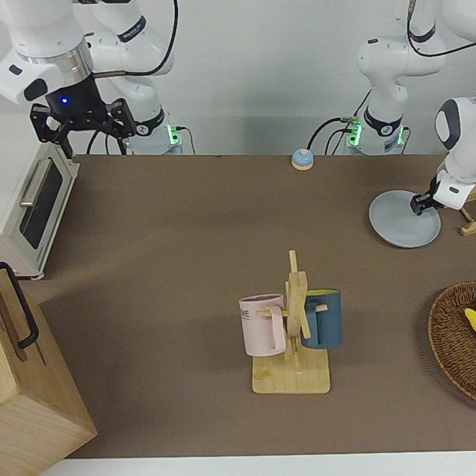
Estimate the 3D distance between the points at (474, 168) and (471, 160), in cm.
2.6
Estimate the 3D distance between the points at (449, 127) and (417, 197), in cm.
21.1
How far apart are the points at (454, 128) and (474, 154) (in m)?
0.074
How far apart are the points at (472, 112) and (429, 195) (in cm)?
23.8
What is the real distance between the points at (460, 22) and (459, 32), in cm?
3.0
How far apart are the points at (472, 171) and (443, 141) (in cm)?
9.0
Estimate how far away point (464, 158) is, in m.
0.862
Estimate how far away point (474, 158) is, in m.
0.845
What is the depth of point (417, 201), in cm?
103.8
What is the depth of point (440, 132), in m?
0.914
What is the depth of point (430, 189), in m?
1.022
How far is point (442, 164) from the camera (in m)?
0.948
